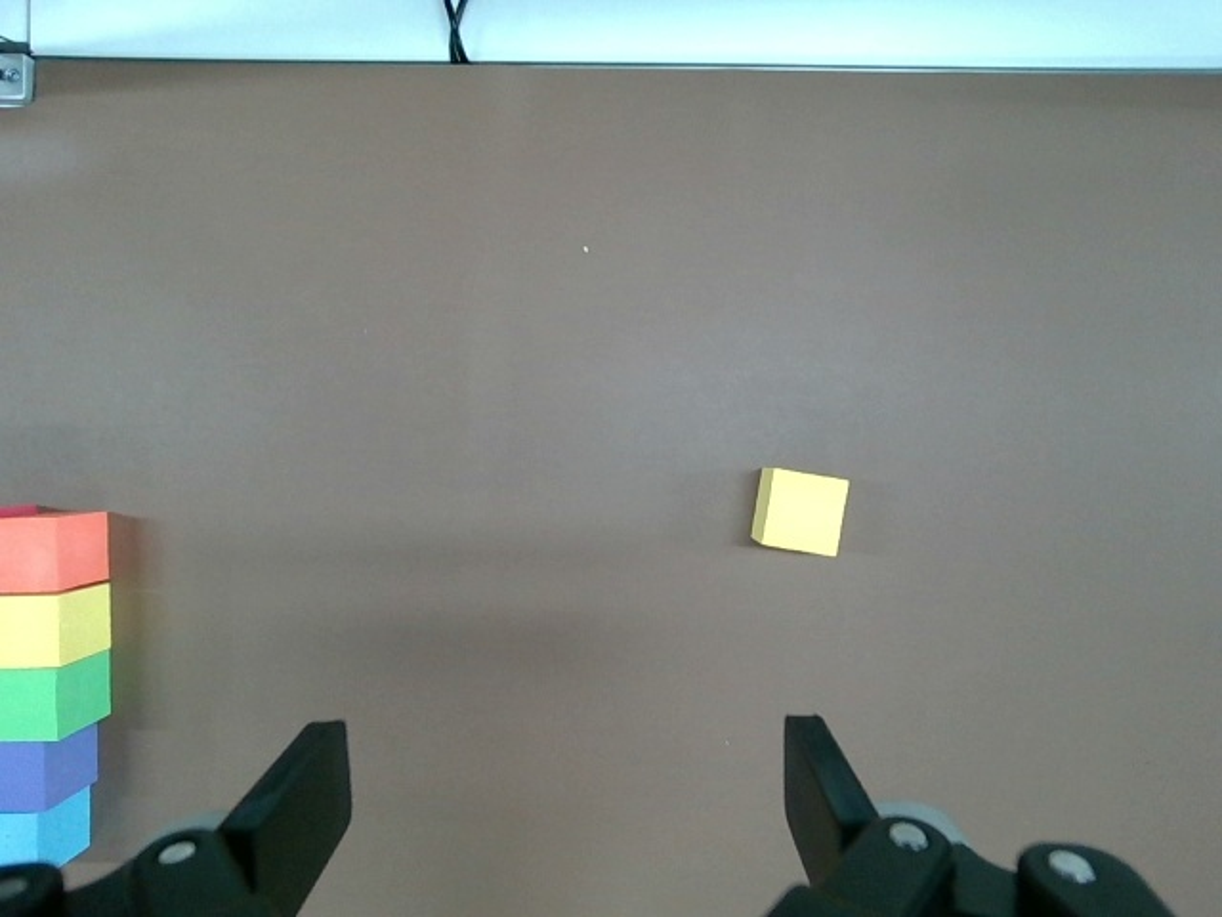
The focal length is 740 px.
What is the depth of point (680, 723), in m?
0.651
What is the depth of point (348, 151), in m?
0.656
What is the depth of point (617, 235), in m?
0.648
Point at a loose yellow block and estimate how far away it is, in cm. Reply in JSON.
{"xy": [800, 512], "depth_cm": 58.6}
